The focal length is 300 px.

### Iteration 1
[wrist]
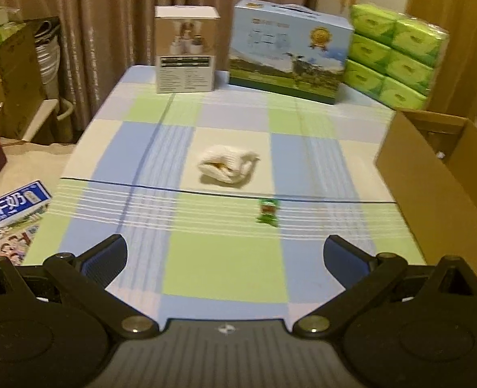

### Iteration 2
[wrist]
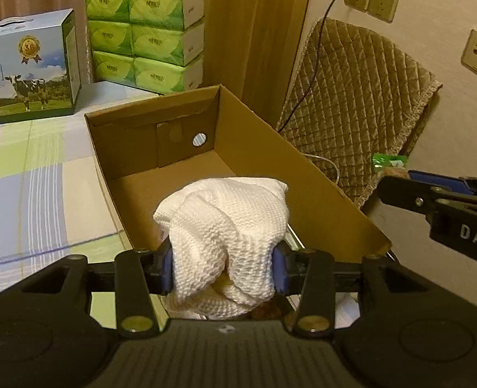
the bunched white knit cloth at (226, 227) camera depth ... 126 mm.
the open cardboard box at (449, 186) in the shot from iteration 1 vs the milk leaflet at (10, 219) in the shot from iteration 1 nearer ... The open cardboard box.
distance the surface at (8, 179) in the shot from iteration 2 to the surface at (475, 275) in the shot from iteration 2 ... 1070 mm.
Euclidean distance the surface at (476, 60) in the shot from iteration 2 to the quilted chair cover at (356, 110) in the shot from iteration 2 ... 353 mm.
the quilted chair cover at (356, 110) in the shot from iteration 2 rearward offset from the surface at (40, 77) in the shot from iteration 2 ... 271 mm.
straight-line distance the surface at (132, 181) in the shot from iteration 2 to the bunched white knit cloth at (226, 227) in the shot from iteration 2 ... 360 mm.
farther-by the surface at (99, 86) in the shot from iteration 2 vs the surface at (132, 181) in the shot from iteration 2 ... 184 mm.
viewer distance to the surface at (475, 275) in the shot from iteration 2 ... 602 mm.
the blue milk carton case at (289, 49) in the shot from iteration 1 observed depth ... 620 mm.
